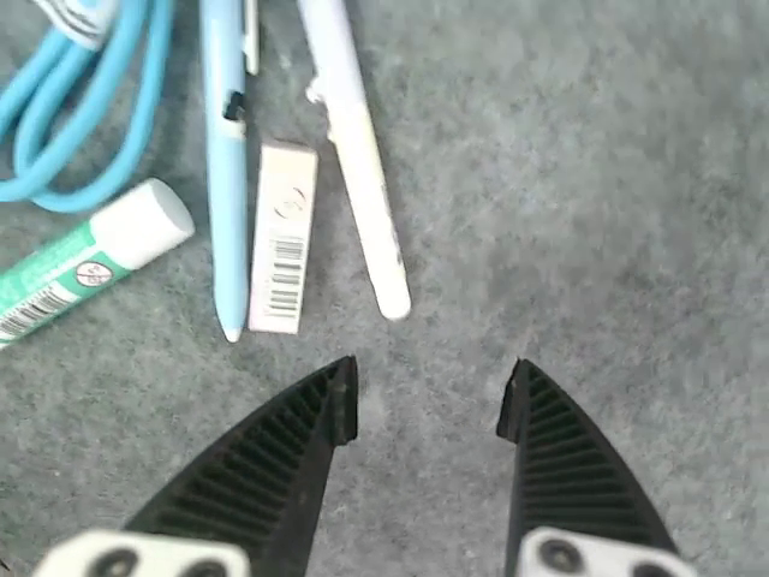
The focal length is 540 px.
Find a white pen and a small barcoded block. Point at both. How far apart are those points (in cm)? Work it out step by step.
White pen: at (356, 170), depth ≈ 16.8 cm
Small barcoded block: at (282, 236), depth ≈ 16.8 cm
Gap in the image plane ≈ 3.1 cm
Depth gap = 16.8 - 16.8 = 0.0 cm
Distance = sqrt(gap in the image plane^2 + depth gap^2) = sqrt(3.1^2 + 0.0^2) = 3.1 cm
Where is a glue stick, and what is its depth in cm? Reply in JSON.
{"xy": [84, 269], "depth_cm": 16.0}
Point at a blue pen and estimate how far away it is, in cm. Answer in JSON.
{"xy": [226, 179], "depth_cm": 16.6}
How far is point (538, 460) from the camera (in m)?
0.10
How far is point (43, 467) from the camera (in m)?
0.20
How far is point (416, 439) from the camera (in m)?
0.22
